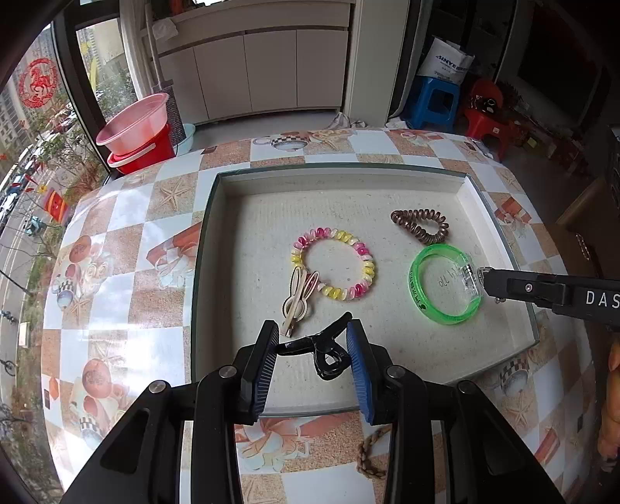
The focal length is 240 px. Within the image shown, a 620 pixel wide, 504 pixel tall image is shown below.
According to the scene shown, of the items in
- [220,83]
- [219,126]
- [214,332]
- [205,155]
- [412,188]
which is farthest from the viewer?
[219,126]

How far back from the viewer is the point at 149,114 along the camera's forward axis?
0.630 m

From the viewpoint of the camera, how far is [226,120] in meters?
1.342

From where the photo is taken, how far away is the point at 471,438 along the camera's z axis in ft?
0.143

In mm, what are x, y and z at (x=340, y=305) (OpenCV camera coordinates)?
(22, 32, 187)

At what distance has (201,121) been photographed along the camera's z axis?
1239mm

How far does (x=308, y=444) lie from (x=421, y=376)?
0.331 ft

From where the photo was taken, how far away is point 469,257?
0.213 metres

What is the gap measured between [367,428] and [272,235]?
0.603 ft

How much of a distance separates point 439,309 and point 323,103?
1.539 meters

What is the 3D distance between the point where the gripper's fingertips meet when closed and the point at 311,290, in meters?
0.055

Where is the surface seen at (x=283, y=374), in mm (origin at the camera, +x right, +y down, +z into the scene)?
(-22, 80, 162)

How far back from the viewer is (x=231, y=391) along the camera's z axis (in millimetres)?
71

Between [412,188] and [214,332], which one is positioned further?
[412,188]

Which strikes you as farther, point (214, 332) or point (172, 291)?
point (172, 291)

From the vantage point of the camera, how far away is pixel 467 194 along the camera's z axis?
0.785 feet

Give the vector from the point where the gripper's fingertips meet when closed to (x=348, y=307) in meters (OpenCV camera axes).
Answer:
(0.029, -0.001, 0.056)

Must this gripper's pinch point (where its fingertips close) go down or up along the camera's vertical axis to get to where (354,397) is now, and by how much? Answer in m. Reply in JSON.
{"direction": "down", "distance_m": 0.063}

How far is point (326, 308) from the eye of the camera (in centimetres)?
18.6

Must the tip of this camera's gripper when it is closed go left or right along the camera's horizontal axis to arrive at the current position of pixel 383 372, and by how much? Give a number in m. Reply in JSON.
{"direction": "right", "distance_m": 0.027}

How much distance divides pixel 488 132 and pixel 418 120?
0.531 meters

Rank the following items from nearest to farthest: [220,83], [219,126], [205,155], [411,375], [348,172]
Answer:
1. [411,375]
2. [348,172]
3. [205,155]
4. [220,83]
5. [219,126]

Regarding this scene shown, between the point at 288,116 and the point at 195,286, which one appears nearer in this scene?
the point at 195,286

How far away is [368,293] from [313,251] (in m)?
0.060

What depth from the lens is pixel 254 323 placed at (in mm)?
179

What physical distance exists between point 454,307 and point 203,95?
160.1 centimetres

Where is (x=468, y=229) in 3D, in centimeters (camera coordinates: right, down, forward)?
(18.1, -4.1, 23.3)
